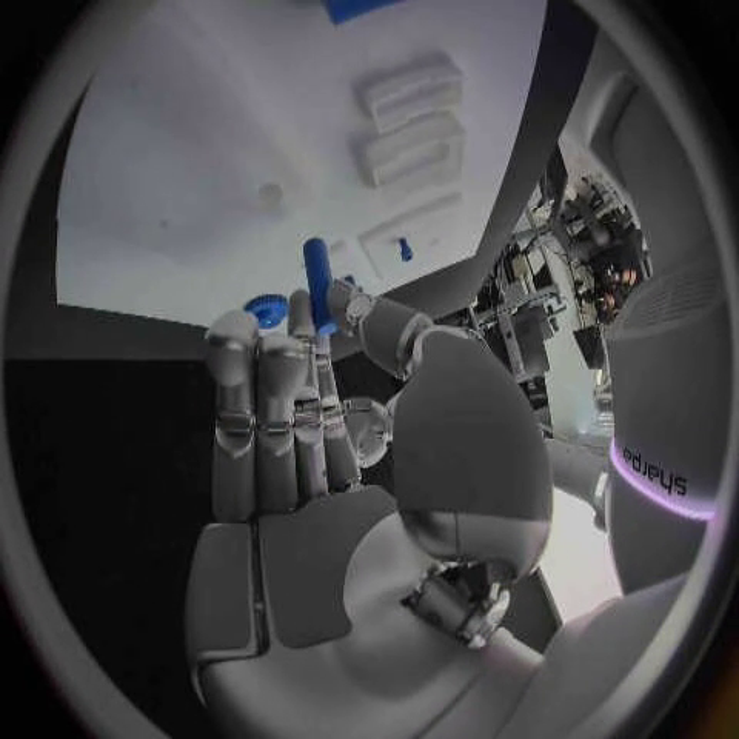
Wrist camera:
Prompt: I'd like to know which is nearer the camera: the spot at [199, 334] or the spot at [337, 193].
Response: That's the spot at [337, 193].

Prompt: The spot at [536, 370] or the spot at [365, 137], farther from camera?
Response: My answer is the spot at [536, 370].

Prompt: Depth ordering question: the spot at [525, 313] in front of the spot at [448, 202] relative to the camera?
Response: No

